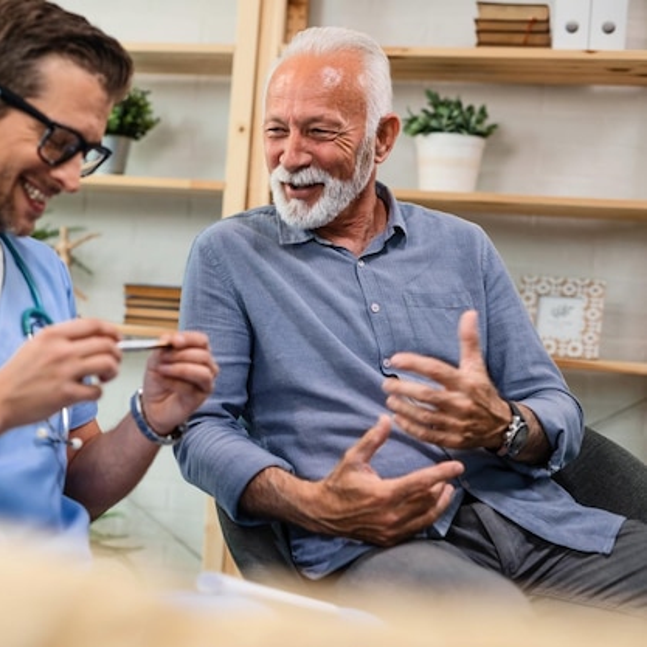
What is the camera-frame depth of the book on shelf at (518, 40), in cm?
368.6
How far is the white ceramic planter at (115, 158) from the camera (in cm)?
399.2
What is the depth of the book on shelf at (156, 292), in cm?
393.4
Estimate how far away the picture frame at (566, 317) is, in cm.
364.5
